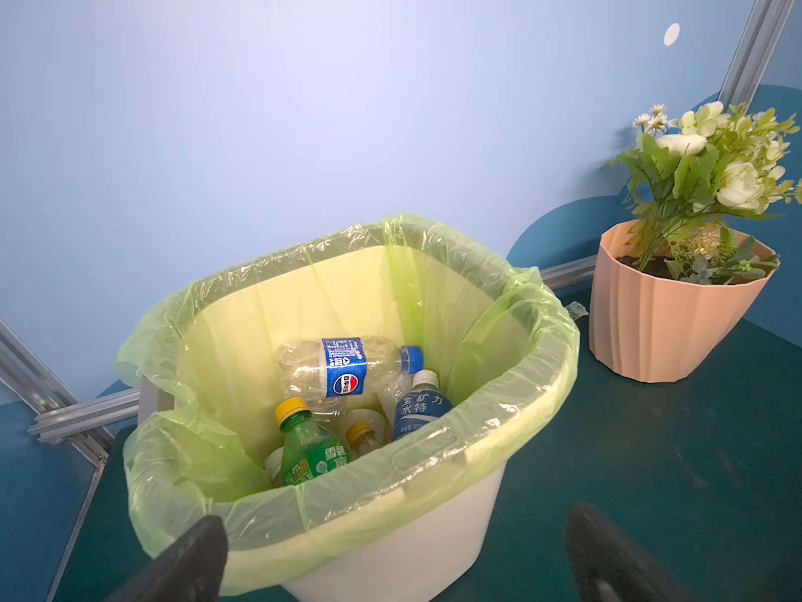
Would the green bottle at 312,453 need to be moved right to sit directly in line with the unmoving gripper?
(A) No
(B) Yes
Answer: (B) Yes
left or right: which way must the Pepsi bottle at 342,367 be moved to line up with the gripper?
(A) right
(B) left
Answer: (A) right
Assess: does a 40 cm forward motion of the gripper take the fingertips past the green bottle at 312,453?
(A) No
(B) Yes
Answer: (B) Yes
